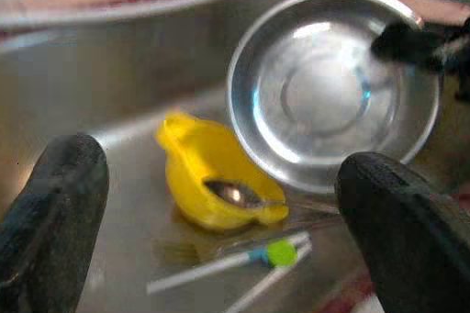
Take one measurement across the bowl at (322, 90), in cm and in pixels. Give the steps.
True size ≈ 13.2 cm
Edge pixels: (233, 127), (392, 62)
Size in the image = √((392 − 233)² + (127 − 62)²) = 172 px
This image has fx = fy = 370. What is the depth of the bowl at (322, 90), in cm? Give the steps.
Depth = focal length × true size ÷ size in the image = 370 × 13.2 ÷ 172 = 28.4 cm
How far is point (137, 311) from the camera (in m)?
0.304
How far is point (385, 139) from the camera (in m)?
0.284
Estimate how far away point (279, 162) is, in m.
0.314
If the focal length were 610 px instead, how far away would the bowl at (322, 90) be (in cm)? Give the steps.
Depth = focal length × true size ÷ size in the image = 610 × 13.2 ÷ 172 = 46.8 cm
